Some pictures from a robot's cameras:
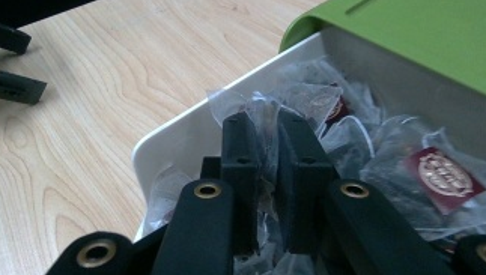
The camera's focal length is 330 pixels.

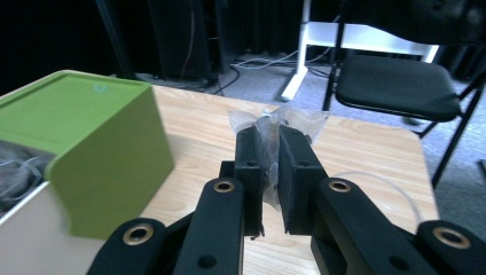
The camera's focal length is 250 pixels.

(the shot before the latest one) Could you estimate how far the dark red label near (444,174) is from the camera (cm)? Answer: 10.8
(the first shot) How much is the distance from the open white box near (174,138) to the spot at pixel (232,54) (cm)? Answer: 22.7
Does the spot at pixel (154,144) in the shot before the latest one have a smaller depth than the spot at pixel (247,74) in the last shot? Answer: Yep.
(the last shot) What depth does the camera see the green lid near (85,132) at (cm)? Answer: 20.5
